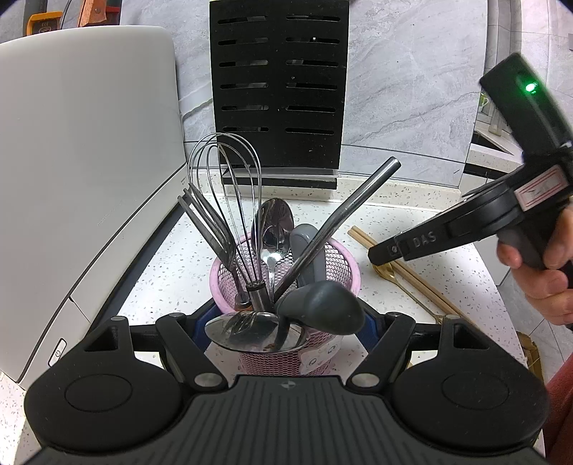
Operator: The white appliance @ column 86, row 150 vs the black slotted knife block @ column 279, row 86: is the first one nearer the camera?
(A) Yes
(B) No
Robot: (A)
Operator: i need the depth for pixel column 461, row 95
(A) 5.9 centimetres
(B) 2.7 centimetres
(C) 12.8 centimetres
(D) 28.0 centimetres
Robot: (D)
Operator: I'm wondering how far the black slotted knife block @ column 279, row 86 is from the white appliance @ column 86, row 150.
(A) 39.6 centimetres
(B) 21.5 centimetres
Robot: (B)
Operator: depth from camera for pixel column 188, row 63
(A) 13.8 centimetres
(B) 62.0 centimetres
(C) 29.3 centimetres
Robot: (C)
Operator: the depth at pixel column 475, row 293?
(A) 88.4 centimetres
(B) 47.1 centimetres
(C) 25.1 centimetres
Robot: (C)
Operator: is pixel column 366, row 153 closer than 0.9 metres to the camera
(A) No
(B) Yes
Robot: (B)
